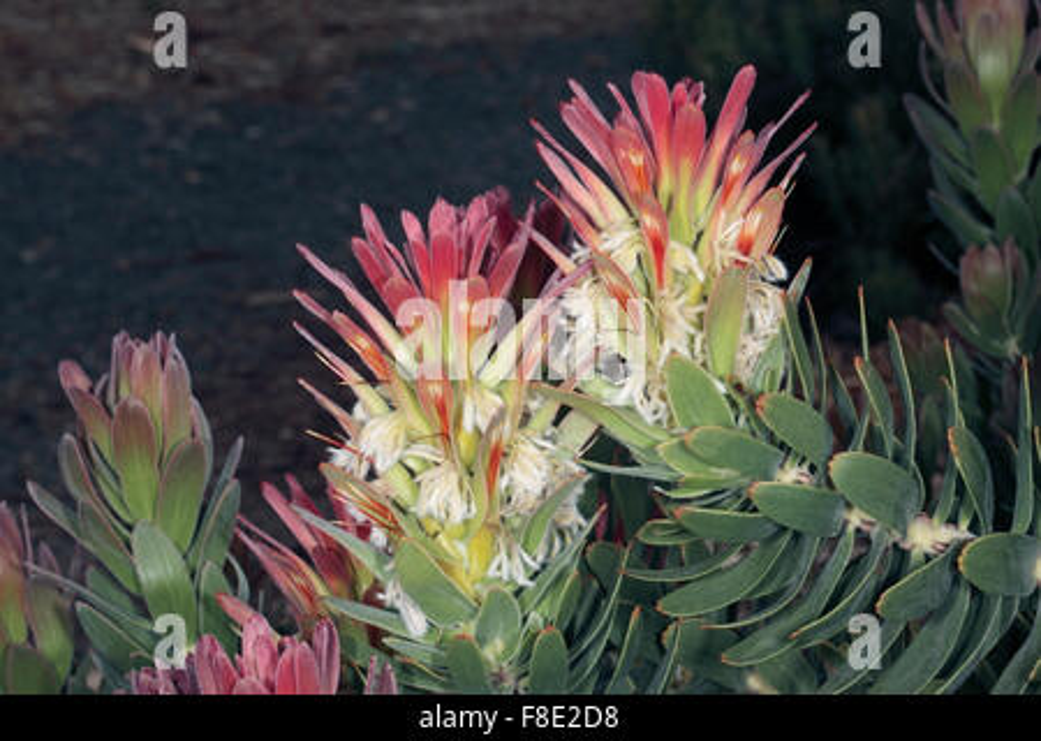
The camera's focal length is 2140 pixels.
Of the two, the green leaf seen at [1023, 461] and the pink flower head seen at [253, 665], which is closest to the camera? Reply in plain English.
The pink flower head is closer to the camera.
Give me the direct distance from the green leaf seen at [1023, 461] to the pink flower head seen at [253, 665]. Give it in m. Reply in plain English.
Close to 0.229 meters.
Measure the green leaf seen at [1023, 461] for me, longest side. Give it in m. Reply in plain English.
around 0.047 meters
